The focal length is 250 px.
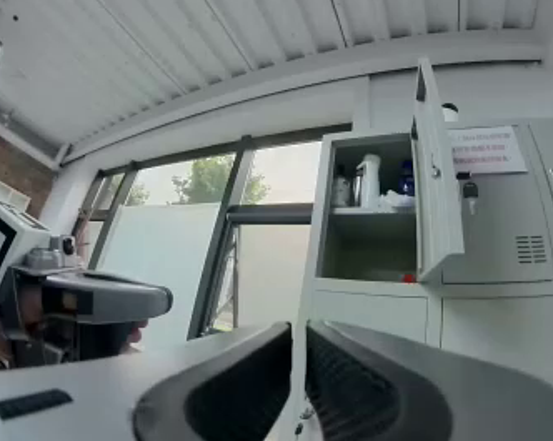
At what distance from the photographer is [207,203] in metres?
2.129

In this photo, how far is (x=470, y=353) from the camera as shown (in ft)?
1.267

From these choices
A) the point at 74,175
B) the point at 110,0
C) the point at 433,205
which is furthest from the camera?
the point at 74,175

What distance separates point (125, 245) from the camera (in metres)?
2.513

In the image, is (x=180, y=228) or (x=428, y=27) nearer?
(x=428, y=27)

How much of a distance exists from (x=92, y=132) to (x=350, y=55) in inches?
136.98

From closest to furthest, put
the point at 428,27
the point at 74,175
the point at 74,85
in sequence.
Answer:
the point at 428,27 → the point at 74,85 → the point at 74,175

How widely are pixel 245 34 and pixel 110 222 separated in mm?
2553

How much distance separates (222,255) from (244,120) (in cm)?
106.8

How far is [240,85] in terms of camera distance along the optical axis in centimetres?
177.9

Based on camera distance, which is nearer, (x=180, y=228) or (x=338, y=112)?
(x=338, y=112)

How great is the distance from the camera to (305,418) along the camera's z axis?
1.480 ft

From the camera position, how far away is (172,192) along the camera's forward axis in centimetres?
248.7

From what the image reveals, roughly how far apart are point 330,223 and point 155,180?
2.594 meters

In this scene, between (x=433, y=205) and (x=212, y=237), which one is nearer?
(x=433, y=205)

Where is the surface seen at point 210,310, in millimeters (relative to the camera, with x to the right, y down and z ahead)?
(-435, 593, 1610)

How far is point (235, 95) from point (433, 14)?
4.832 feet

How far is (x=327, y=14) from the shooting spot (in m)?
1.239

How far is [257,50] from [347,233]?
1.540 meters

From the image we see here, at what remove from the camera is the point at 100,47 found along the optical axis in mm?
1681

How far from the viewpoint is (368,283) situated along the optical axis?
538mm

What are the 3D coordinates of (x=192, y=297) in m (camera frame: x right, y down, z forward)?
(-0.628, 0.573, 1.821)

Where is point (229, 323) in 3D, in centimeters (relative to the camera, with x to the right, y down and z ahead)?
(-32.0, 69.0, 162.9)
